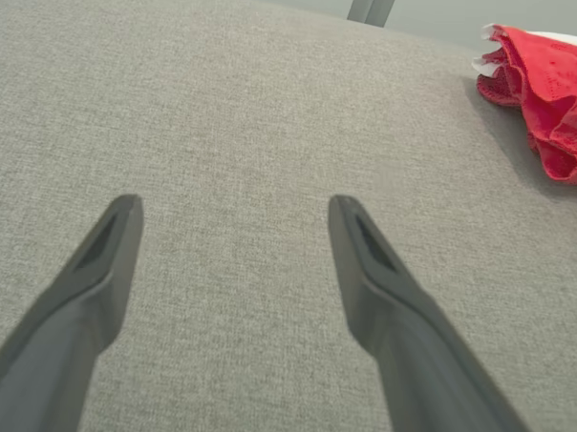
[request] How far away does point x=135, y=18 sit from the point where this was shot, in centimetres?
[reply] 33.5 cm
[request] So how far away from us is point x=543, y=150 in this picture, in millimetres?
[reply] 288 mm
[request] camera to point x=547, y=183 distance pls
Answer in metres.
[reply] 0.308 m
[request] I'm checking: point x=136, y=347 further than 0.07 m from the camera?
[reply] yes
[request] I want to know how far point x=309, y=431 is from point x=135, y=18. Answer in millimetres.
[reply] 306 mm
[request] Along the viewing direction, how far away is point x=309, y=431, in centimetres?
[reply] 17.5 cm
